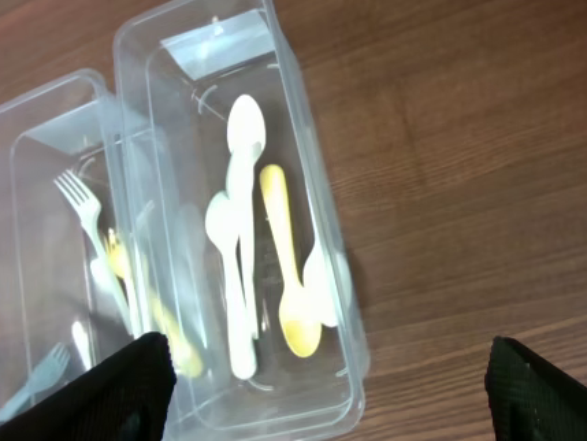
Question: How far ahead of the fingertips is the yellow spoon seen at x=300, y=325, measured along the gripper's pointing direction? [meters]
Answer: 0.200 m

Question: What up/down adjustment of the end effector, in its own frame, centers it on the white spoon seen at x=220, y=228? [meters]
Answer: Down 0.119 m

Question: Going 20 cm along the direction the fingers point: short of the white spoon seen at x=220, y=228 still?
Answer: Yep

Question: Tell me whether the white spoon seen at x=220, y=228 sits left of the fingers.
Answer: Yep

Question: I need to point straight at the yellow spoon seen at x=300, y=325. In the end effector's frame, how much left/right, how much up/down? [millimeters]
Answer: Left 24 mm and down 167 mm

